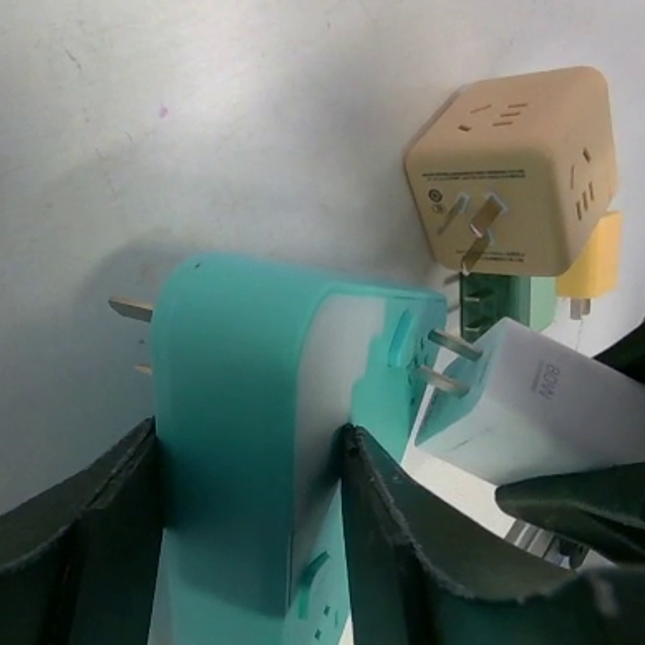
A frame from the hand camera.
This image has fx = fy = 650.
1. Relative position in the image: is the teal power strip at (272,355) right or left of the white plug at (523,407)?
Left.
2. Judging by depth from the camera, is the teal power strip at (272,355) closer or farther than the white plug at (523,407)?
Closer.
